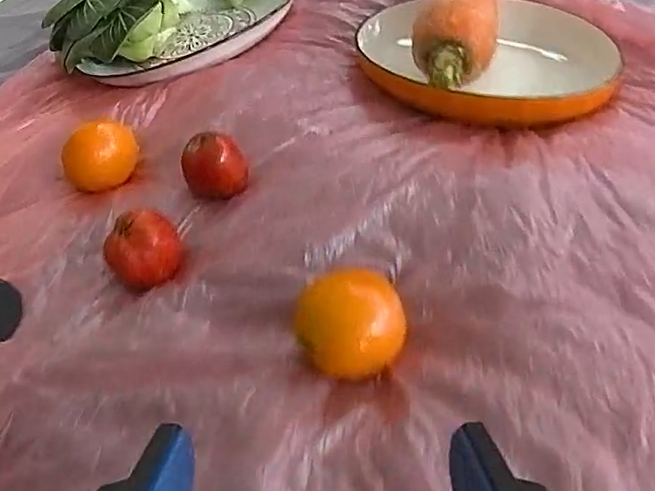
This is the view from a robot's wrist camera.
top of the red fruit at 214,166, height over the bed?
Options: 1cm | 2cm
2cm
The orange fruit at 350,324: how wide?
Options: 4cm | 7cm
4cm
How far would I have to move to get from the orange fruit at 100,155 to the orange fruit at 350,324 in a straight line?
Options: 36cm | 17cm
17cm
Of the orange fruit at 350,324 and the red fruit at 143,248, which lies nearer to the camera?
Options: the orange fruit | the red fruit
the orange fruit
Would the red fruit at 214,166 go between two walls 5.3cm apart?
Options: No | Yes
Yes
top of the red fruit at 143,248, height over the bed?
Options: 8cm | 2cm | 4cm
2cm
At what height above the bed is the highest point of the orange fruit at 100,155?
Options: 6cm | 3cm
3cm
